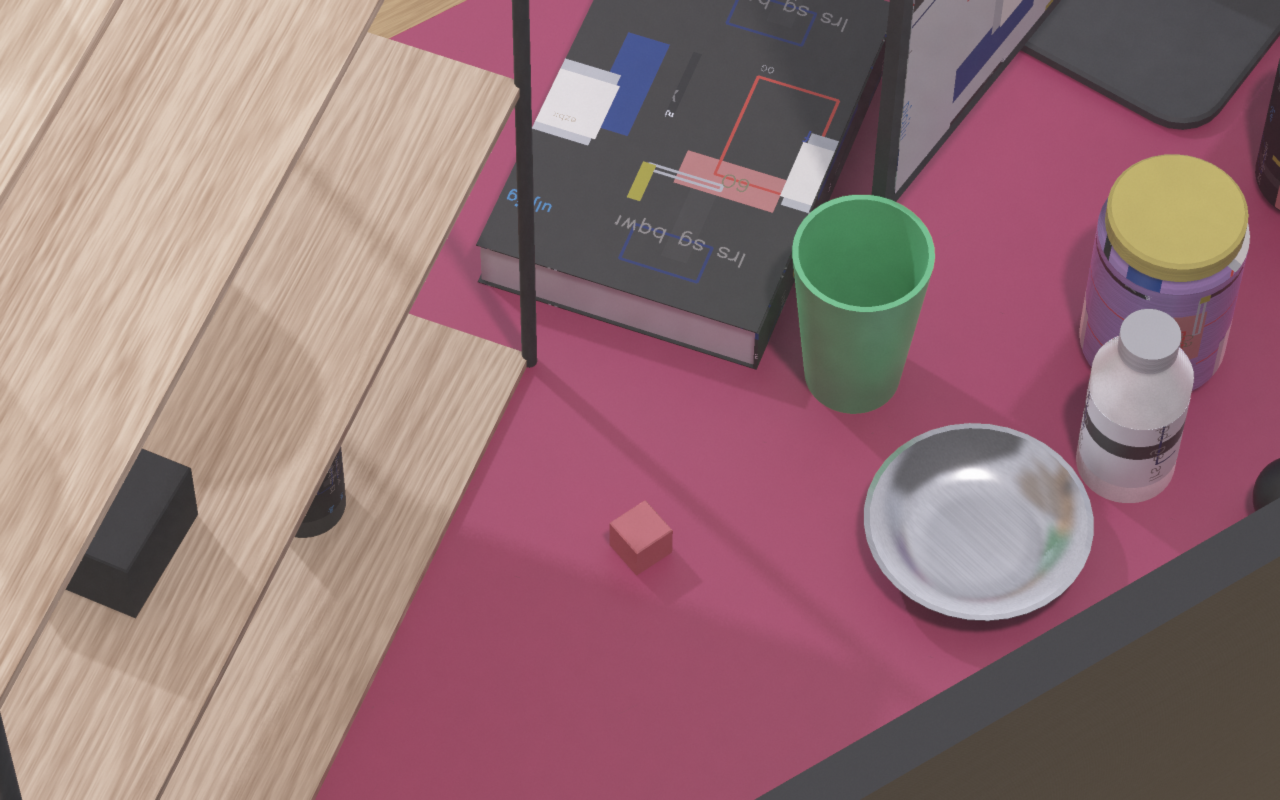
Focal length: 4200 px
Prompt: the depth at the cup located at column 859, row 297? Give it in feet. Leave out the unit.
Response: 7.2

Prompt: What distance separates point column 1108, row 679 from the camera? Give it in feet. Leave out the unit.
Response: 5.0

Prompt: what is distance of the bottle located at column 1135, row 410 to the camera
Give it in feet. Leave out the unit.
Response: 6.8

Prompt: Is the gap between the camera and the bowl located at column 978, row 521 smaller than 3 ft? (yes/no)
Response: No

Prompt: Say the depth of the cube located at column 640, row 537. Give it in feet. Leave out the unit.
Response: 6.9

Prompt: Need depth of point column 982, row 479 from the camera. Give it in feet. Leave out the unit.
Response: 7.1

Prompt: Point column 528, row 353 is how far from the camera? Give it in feet. Leave out the unit.
Response: 7.2

Prompt: Tell me the distance from the viewpoint to point column 314, row 575. Give it in feet. Leave out the unit.
Response: 6.9

